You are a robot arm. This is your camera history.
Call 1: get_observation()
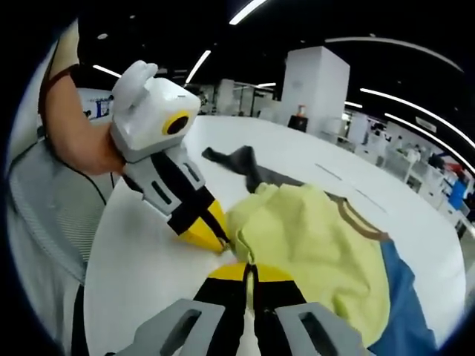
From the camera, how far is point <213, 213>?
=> 16.5 centimeters, roughly.
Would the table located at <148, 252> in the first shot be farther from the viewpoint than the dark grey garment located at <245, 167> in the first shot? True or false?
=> false
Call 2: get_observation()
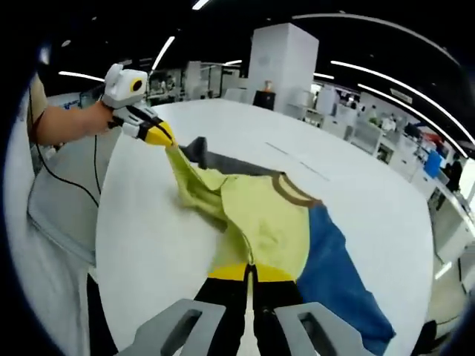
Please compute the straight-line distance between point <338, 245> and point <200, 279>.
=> Around 22.3 centimeters.
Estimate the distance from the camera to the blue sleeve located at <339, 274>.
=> Around 18.3 centimeters.
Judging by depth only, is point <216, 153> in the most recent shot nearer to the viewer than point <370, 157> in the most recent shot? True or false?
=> true
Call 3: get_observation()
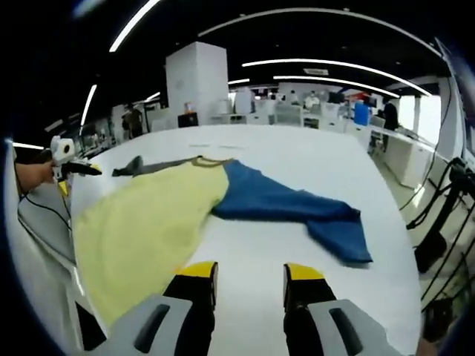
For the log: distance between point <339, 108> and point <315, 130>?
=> Close to 146.3 centimeters.
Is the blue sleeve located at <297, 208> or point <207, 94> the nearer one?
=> The blue sleeve located at <297, 208> is nearer.
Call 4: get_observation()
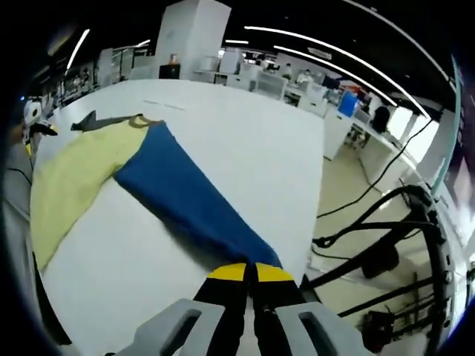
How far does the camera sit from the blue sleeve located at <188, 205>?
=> That's 19.0 centimeters.
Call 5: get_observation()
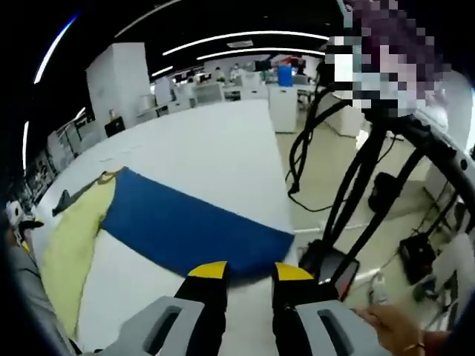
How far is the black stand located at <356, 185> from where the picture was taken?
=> It's 30.0 centimeters away.
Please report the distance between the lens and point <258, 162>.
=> Somewhere near 28.6 centimeters.
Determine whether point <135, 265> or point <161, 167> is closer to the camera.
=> Point <135, 265>, I think.
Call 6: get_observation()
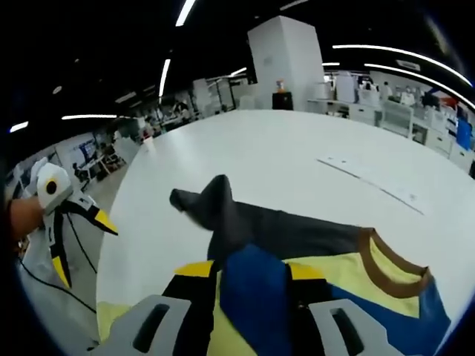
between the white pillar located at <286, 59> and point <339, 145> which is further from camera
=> The white pillar located at <286, 59> is deeper.
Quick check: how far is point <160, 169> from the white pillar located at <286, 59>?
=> I'd say 293.6 centimeters.
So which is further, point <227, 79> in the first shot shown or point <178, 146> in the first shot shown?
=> Looks like point <227, 79> in the first shot shown.
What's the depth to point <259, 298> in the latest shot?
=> About 11.3 centimeters from the camera.
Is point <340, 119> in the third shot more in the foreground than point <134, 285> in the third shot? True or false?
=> false
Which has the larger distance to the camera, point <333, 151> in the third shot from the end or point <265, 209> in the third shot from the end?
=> Point <333, 151> in the third shot from the end sits farther back.
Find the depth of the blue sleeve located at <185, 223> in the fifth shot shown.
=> Roughly 18.9 centimeters from the viewpoint.
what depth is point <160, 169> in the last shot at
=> The depth is 49.8 centimeters.
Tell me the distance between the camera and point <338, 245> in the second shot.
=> Somewhere near 22.6 centimeters.
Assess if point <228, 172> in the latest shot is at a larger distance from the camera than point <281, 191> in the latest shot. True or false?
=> true
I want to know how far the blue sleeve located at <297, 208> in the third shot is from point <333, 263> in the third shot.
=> Estimated: 9.7 centimeters.
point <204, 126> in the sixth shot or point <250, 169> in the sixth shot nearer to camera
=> Looks like point <250, 169> in the sixth shot.
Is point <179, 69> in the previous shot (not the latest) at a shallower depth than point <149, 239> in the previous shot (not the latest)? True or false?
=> false
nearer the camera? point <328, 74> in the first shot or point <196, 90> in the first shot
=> Looks like point <328, 74> in the first shot.
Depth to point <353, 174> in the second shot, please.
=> 45.5 centimeters, roughly.
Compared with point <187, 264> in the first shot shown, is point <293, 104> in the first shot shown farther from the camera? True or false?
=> true
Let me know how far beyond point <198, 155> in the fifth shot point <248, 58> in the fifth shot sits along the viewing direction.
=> About 420.7 centimeters.
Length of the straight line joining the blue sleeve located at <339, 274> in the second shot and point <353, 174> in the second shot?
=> The distance is about 40.3 centimeters.
